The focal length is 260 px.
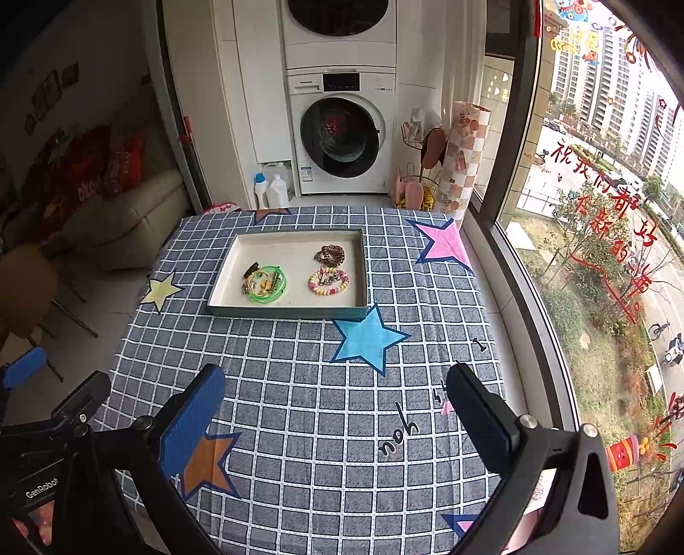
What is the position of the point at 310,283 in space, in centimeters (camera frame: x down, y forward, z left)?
(-1.6, 49.9, 4.6)

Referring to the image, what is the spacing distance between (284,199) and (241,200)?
294 mm

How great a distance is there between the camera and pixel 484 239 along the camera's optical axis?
1.228m

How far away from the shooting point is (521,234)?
3.733ft

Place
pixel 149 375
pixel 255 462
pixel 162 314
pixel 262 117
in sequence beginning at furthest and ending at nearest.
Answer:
1. pixel 262 117
2. pixel 162 314
3. pixel 149 375
4. pixel 255 462

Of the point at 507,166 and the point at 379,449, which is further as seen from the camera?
the point at 507,166

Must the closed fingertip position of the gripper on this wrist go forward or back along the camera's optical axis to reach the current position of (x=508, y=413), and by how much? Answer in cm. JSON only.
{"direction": "back", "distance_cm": 6.1}

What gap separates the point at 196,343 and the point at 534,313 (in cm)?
115.1

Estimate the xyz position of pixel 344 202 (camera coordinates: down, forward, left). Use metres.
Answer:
(-0.578, 1.635, -0.062)

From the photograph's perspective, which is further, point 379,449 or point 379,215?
point 379,215

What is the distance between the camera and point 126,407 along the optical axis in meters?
0.341

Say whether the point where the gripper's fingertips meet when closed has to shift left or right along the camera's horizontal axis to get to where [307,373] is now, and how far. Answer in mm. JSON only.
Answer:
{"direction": "left", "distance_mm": 43}

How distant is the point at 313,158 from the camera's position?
1.436m

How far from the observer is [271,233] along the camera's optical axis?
0.570m

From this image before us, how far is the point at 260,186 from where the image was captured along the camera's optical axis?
1.470 meters

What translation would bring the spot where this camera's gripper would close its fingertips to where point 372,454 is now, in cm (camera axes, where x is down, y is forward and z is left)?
(18.9, 18.3, -5.2)

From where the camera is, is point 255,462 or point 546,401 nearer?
point 255,462

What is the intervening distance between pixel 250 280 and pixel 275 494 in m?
0.383

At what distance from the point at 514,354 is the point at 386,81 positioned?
150.4 cm

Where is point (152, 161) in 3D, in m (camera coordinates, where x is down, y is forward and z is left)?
(-0.820, 1.209, 1.143)

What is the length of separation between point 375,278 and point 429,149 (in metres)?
1.012

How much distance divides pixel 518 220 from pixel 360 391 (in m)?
1.357

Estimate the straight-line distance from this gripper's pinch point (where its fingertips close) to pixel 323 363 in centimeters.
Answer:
28.8

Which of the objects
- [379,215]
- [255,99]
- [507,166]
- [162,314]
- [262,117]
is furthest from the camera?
[262,117]

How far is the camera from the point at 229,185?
1279 millimetres

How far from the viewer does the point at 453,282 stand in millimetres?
498

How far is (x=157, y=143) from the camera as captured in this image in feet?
3.841
